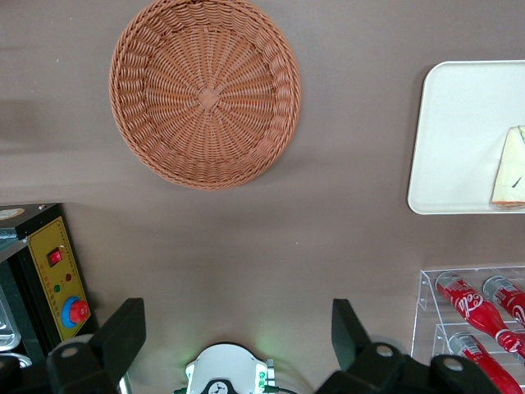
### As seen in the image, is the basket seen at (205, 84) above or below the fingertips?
above

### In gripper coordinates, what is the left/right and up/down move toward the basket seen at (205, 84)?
83 millimeters to the left, 182 millimeters up

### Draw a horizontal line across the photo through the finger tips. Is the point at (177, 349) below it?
yes

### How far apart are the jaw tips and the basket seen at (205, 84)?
442 millimeters

